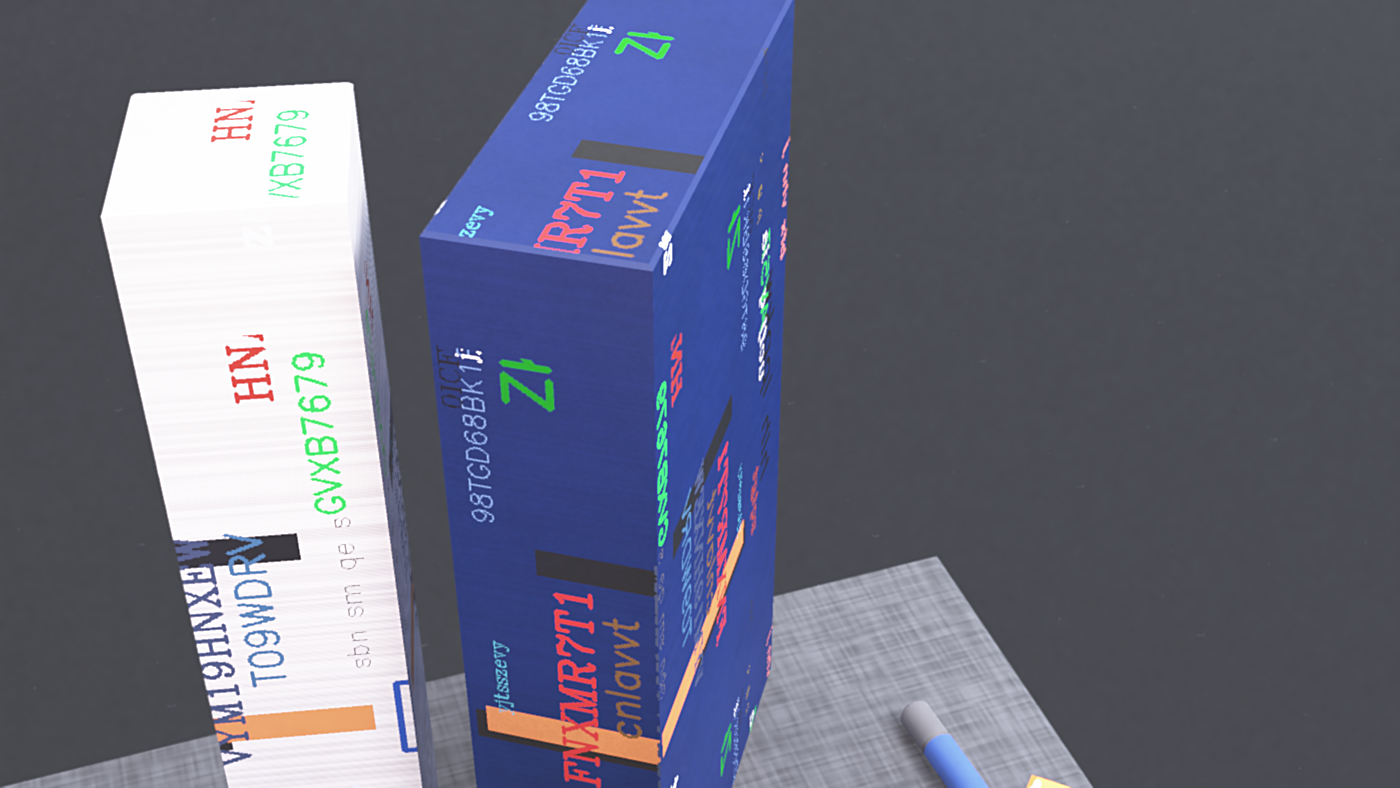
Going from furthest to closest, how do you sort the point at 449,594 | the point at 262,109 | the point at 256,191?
the point at 449,594 → the point at 262,109 → the point at 256,191

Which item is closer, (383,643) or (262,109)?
(262,109)

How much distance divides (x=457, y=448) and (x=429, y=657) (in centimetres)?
147.3

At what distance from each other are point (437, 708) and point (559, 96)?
196 millimetres

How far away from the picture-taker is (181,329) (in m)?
0.319

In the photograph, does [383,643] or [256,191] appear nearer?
[256,191]

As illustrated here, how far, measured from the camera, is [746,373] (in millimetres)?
387

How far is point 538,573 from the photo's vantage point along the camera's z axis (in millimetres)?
341

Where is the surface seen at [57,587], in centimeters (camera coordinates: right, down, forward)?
(-62.8, 18.9, 184.1)

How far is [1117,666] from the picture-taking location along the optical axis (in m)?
1.759

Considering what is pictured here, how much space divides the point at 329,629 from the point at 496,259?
0.100 metres

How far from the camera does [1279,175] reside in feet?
8.104

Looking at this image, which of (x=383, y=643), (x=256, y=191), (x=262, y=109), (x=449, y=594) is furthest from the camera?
(x=449, y=594)

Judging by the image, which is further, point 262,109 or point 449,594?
point 449,594

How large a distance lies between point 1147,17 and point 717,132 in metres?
2.650

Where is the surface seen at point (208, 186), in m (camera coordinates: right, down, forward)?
(-0.081, -0.034, 0.310)

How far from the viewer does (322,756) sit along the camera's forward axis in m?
0.385

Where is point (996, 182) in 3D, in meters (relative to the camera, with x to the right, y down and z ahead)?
(0.386, -0.275, 2.454)

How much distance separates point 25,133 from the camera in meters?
2.551

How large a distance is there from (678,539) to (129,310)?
0.344 feet

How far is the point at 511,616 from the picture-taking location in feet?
1.148

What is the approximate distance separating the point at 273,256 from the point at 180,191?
18 mm

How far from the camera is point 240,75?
2.685m
